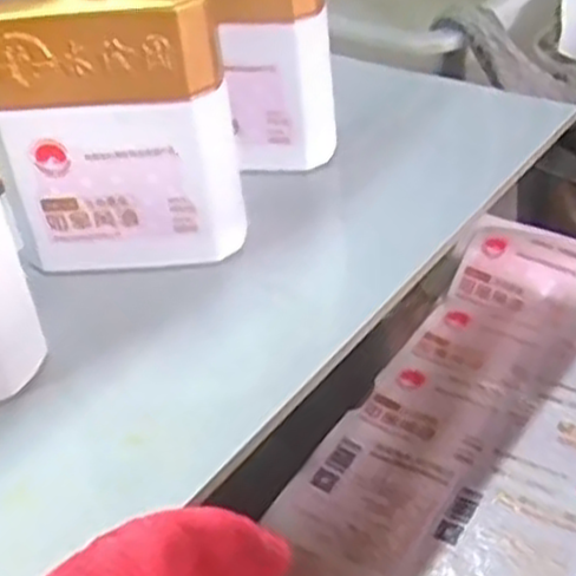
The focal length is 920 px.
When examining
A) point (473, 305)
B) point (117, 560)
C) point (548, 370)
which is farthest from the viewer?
point (473, 305)

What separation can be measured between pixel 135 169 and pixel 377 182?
18.7 centimetres

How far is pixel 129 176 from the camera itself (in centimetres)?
43.8

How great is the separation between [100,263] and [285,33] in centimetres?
15.5

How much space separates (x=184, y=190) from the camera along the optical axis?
440 millimetres

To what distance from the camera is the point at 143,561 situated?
0.306m

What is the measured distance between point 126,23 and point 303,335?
191mm

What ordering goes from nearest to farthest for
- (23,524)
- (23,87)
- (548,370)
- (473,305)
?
(23,524), (23,87), (548,370), (473,305)

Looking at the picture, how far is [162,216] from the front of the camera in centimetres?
44.9

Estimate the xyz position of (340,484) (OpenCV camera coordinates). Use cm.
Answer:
(2.9, 10.7, 49.9)

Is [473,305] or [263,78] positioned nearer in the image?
[263,78]

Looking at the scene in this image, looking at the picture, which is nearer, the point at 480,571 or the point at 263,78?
the point at 480,571

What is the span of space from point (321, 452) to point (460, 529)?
93 millimetres

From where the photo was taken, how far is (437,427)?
52.3 cm

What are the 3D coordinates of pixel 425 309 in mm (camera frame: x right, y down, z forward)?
(93, 15, 617)

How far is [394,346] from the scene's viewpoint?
1.917ft

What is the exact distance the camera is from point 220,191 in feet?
1.474

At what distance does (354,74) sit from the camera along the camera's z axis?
25.12 inches

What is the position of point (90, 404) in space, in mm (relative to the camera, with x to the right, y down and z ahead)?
(-89, 52, 418)

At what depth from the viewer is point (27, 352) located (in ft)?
1.326

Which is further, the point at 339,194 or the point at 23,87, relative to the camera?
the point at 339,194

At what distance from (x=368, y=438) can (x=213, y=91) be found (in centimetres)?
21.7

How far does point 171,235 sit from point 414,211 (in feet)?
0.627
